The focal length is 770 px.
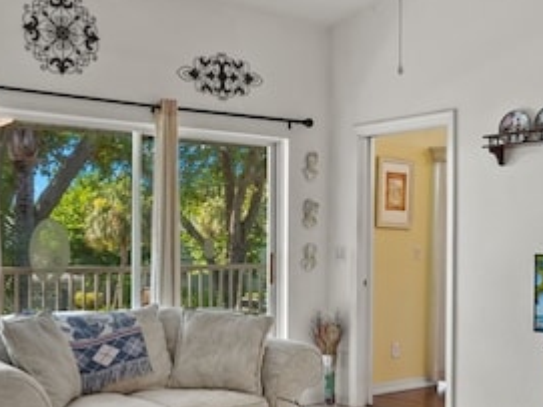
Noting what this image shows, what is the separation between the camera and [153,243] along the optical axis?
197 inches

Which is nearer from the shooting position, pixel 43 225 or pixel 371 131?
pixel 43 225

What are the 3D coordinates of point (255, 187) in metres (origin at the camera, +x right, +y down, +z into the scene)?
(-0.13, -0.11, 5.79)

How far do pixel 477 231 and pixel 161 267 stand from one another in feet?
6.76

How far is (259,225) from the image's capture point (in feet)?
19.0

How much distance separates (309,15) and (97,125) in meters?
1.90

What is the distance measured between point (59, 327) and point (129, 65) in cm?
193

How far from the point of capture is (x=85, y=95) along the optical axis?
15.5 ft

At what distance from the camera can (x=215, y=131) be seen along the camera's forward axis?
17.7ft

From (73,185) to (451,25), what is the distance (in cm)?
267

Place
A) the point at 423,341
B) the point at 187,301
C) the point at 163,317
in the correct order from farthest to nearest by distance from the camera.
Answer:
the point at 423,341 > the point at 187,301 > the point at 163,317

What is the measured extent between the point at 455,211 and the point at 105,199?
7.57 feet

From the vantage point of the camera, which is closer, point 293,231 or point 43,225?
point 43,225

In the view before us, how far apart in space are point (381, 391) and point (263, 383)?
2394 millimetres

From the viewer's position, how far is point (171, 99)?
5088 mm

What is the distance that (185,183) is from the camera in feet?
17.7

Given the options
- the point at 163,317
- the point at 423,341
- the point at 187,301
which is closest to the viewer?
the point at 163,317

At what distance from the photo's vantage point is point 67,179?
4.76 metres

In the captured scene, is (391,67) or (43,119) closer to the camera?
(43,119)

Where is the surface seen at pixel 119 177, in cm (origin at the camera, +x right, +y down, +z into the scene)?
(-100, -17, 499)

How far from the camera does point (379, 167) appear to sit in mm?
6122

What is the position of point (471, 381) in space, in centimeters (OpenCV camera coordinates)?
(129, 116, 504)

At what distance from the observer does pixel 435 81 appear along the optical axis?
532cm
